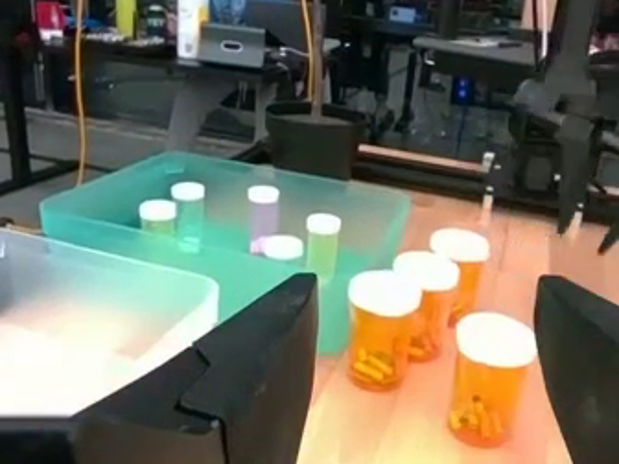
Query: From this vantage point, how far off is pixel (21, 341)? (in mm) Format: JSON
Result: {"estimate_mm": 412}
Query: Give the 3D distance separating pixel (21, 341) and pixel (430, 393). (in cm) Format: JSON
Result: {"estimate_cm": 26.8}
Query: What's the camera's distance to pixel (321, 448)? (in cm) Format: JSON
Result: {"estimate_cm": 34.1}
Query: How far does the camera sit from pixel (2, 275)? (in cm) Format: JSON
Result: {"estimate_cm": 42.4}
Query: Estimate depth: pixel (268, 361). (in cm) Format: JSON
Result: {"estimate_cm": 7.7}
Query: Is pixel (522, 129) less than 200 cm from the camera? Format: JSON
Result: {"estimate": true}
